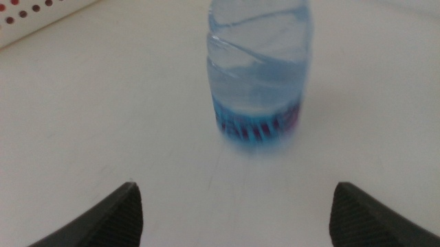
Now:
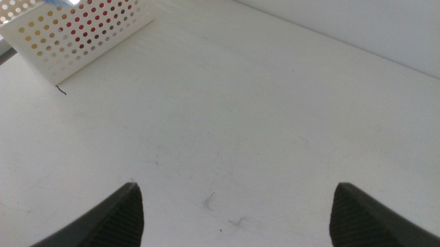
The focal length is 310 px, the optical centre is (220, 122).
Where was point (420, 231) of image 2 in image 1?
on the gripper
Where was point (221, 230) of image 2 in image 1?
out of view
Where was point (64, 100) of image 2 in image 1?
out of view
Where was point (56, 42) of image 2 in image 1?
out of view
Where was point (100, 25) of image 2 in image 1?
out of view
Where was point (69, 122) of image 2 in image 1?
out of view
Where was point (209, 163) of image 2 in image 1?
[183, 205]
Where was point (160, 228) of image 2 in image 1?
out of view
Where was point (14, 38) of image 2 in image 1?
out of view
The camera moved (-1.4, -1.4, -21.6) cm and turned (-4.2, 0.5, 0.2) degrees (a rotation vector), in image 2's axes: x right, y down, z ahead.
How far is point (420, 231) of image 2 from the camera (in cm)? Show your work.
Same point in image 1: it moves with the camera, so can't triangulate
Depth ≈ 8.1 cm
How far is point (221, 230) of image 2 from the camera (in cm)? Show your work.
Same point in image 1: out of view, so can't triangulate
Depth ≈ 41.0 cm
